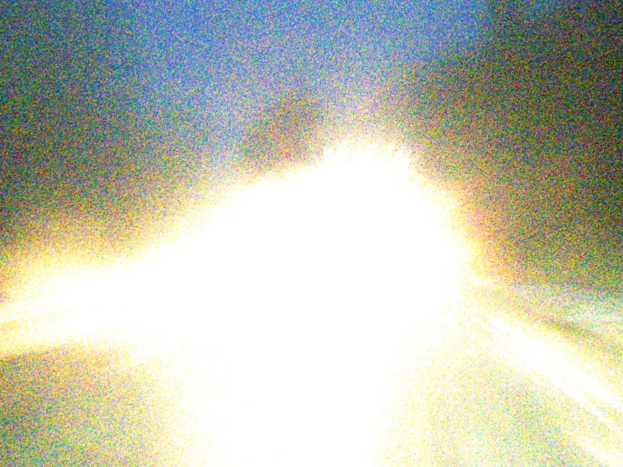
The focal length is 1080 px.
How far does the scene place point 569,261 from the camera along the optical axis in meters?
41.4

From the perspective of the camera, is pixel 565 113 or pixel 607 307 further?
pixel 565 113

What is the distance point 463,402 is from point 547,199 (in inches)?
1353

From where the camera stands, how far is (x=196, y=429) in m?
8.39

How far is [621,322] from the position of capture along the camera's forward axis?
704 inches

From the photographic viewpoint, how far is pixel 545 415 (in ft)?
29.8

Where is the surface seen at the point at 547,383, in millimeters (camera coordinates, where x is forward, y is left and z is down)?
(11027, -2454, 1484)

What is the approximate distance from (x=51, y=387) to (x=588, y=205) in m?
26.1

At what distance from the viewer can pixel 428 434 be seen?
316 inches

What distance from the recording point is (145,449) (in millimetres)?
7575

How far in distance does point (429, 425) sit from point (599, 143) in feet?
92.1

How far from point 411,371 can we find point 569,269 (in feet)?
101

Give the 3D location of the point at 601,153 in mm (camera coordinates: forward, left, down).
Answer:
(35277, -9648, -2532)

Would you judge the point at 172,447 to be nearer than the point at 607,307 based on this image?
Yes

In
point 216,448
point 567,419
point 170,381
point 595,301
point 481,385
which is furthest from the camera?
point 595,301

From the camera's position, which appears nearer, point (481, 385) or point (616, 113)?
point (481, 385)

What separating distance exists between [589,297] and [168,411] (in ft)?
49.9

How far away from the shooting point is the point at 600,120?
34502 millimetres

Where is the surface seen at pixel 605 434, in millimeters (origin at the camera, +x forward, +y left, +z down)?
(8015, -2229, 1459)

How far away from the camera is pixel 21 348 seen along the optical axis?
16.1m

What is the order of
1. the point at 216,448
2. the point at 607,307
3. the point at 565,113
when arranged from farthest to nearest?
the point at 565,113 → the point at 607,307 → the point at 216,448

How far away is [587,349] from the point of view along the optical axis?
13.0 m

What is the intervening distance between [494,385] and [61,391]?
4294mm
